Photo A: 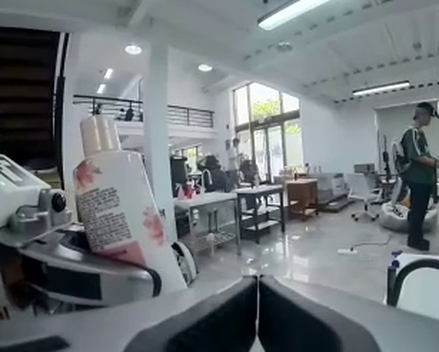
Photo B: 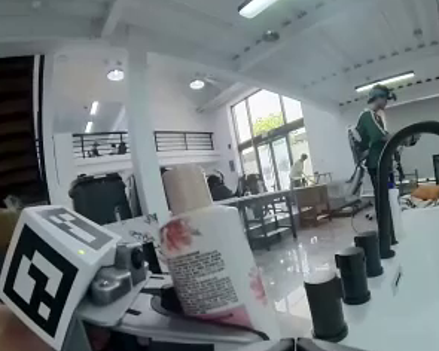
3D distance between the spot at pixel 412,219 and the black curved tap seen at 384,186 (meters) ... 0.71
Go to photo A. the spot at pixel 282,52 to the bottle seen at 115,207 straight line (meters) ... 3.47
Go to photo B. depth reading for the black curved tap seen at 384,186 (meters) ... 0.40
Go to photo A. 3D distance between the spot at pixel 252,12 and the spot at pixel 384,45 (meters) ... 2.30
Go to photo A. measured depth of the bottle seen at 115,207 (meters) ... 0.15
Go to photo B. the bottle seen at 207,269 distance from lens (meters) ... 0.14
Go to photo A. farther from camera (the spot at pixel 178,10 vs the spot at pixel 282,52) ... spot at pixel 282,52
